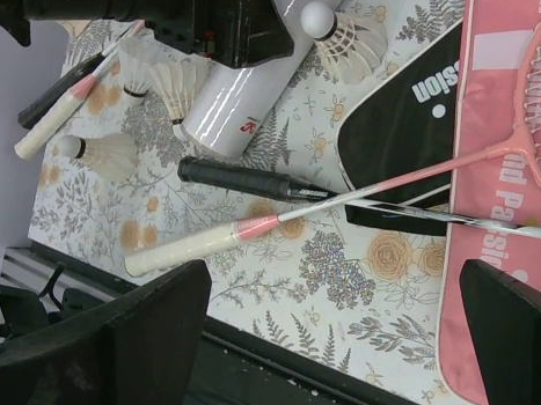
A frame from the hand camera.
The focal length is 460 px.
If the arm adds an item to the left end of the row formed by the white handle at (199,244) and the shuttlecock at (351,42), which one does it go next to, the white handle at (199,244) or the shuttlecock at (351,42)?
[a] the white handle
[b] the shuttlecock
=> [a] the white handle
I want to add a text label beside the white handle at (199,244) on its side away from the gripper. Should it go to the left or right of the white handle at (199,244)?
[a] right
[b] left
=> [b] left
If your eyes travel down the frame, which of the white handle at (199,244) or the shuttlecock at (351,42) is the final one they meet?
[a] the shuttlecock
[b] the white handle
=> [b] the white handle
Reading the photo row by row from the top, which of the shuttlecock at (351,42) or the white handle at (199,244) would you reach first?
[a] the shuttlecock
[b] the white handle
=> [a] the shuttlecock
